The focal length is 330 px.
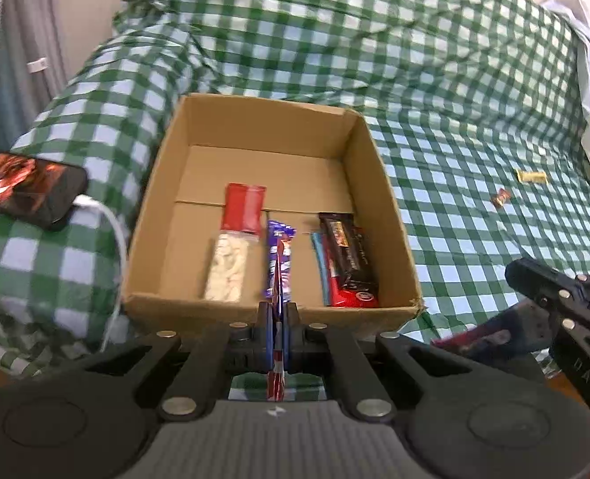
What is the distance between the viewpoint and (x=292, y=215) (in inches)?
18.51

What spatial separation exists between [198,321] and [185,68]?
19.38 inches

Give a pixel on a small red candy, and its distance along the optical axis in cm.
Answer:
(502, 198), 62.5 cm

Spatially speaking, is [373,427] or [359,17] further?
[359,17]

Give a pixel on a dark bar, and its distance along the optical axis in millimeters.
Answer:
(347, 253), 405 millimeters

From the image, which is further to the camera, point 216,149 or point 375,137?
point 375,137

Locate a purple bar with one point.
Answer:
(272,253)

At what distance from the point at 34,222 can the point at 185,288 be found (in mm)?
190

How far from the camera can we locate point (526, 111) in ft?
2.453

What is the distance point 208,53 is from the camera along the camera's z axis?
0.617 m

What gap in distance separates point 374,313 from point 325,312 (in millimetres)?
47

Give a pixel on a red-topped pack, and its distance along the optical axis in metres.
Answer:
(238,235), 0.399 metres

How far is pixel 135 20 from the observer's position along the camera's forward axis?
57.5 centimetres

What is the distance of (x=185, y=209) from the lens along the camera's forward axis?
439 mm

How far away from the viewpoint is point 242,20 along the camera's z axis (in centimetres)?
58.3

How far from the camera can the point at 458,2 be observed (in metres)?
0.572

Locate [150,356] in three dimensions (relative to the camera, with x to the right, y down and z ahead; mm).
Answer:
(-37, 30, 76)

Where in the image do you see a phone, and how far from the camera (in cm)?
[24,189], 23.8 cm

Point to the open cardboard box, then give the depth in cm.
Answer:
(389, 200), 38.5 cm

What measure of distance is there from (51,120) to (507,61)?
1.008 meters

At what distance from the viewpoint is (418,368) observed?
2.89 inches

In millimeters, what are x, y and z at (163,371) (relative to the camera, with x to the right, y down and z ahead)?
(-33, 34, 75)

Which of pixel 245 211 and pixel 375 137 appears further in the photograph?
pixel 375 137
